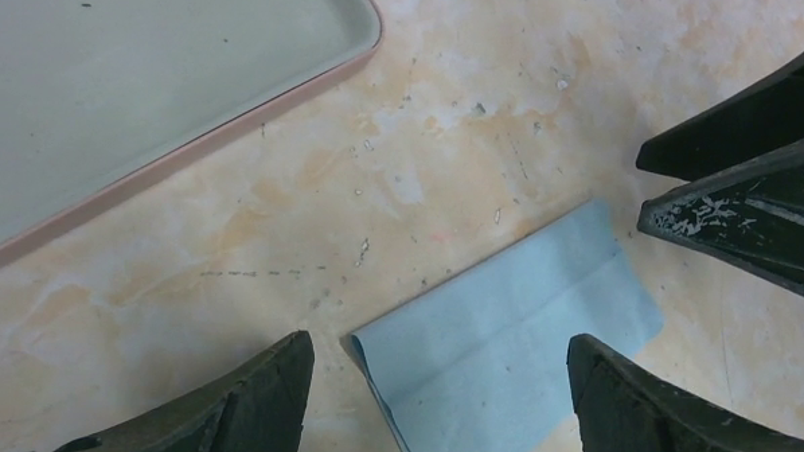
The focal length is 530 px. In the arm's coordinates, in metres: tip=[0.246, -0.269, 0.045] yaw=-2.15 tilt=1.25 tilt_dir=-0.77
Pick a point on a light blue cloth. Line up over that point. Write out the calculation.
Light blue cloth: at (464, 365)
Spot straight below the gripper: (397, 362)
Gap right in the image ≈ 0.027 m
Gap up in the image ≈ 0.002 m
Image right, in the arm's axes = (cos(yaw), sin(yaw)) = (cos(-2.15), sin(-2.15)) = (-0.547, -0.837)
Image up, in the arm's axes = (-sin(yaw), cos(yaw)) = (0.837, -0.547)
Move = gap right × image right + gap up × image up = 0.027 × (-0.547, -0.837) + 0.002 × (0.837, -0.547) = (-0.013, -0.024) m
New position = tip + move = (0.246, -0.269) + (-0.013, -0.024) = (0.233, -0.293) m
Length of the move = √((-0.013)² + (-0.024)²) = 0.027 m
Lined up to begin with (within 0.02 m)? 0.027 ≥ 0.02, so no
